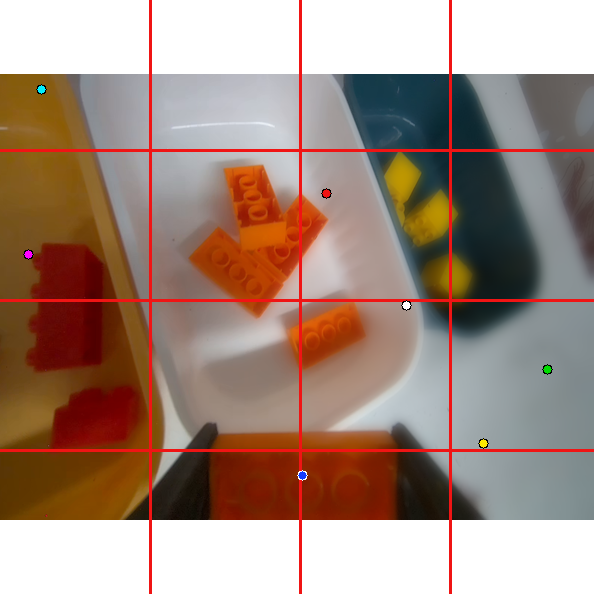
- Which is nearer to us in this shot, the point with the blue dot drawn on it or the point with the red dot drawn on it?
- The nearer one is the point with the blue dot drawn on it.
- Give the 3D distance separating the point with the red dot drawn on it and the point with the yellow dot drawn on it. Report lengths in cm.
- Just about 29.0 centimetres.
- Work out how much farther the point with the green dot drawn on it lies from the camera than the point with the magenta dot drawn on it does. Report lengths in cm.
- The point with the green dot drawn on it sits 15.9 centimetres further back.
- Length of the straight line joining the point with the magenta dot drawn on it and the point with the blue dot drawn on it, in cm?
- Best guess: 20.1 centimetres.
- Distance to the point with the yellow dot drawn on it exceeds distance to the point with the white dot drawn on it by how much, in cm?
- Just about 8.1 centimetres.
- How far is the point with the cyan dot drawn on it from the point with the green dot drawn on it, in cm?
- 53.5 centimetres
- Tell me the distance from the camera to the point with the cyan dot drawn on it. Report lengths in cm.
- Estimated at 13.9 centimetres.
